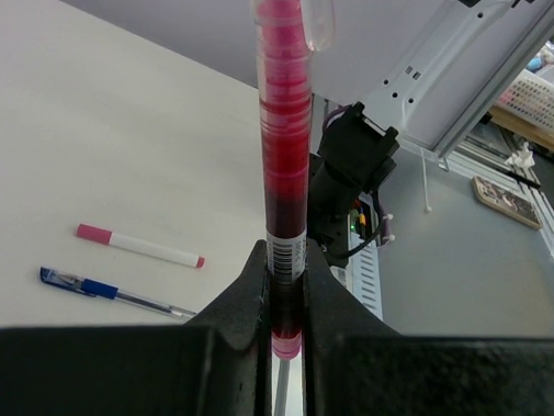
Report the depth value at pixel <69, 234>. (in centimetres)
40.7 cm.
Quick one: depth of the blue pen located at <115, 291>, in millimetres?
382 mm.
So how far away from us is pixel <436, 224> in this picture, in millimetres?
672 mm.
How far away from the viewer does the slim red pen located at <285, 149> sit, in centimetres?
8.8 cm.
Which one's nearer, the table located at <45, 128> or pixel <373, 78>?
The table located at <45, 128>.
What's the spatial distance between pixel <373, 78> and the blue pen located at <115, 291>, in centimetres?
59.3 cm.
